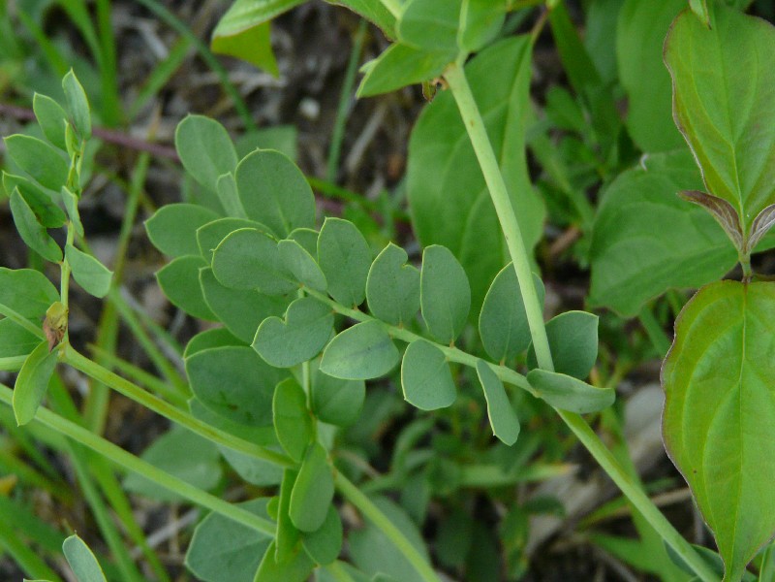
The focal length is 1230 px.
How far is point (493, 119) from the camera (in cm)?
31.3
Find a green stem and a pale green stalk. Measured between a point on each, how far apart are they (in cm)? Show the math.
Green stem: pixel (502, 210), depth ≈ 21.8 cm
Pale green stalk: pixel (169, 409), depth ≈ 22.9 cm
Gap across the image ≈ 7.1 cm
Depth gap = 22.9 - 21.8 = 1.1 cm
Distance = sqrt(gap across the image^2 + depth gap^2) = sqrt(7.1^2 + 1.1^2) = 7.2 cm
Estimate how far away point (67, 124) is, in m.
0.234
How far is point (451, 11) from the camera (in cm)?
21.5
